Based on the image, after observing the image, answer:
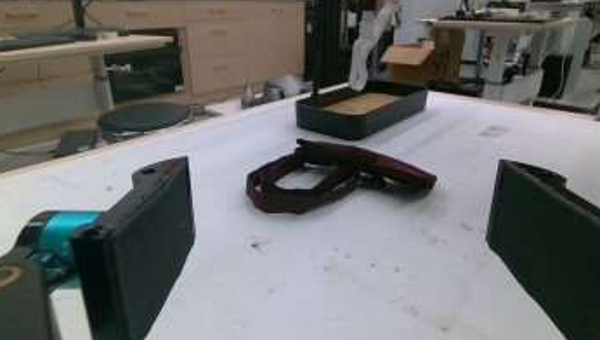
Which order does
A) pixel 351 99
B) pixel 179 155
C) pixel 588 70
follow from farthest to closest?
1. pixel 588 70
2. pixel 351 99
3. pixel 179 155

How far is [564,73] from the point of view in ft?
9.658

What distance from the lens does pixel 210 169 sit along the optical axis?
0.357 metres

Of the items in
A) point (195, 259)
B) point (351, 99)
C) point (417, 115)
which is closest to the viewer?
point (195, 259)

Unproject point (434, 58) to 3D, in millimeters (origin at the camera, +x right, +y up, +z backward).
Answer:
(838, 698, -2318)

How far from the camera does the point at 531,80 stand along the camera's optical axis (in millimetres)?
2416

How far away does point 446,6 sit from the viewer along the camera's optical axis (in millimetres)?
3388

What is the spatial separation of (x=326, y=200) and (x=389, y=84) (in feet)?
1.154

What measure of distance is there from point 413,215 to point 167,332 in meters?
0.181

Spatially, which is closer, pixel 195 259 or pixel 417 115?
pixel 195 259

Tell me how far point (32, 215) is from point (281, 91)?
2.355m

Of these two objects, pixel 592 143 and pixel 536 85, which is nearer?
pixel 592 143

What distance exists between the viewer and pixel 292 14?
3.464 metres

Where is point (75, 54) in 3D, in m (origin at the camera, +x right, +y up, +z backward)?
(-0.791, 0.407, -1.316)

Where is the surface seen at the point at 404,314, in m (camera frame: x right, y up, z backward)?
(0.053, -0.073, -0.191)

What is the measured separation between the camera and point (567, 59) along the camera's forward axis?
2867mm

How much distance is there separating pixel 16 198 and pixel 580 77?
416.1 cm

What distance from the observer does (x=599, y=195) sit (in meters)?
0.307

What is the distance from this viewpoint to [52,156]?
2.042 m

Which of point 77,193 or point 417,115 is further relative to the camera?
point 417,115

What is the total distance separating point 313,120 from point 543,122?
308 millimetres

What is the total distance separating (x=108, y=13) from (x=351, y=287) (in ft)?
8.737

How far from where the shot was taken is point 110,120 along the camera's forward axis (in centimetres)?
126.0
